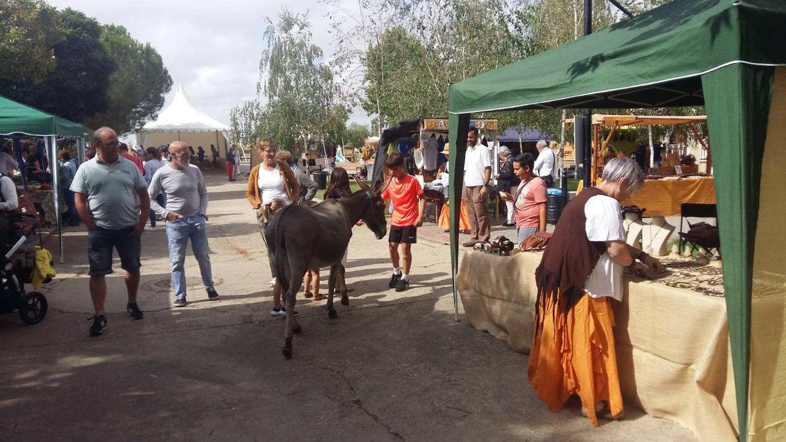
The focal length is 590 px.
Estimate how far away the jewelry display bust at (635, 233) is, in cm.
535.9
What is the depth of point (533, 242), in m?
5.363
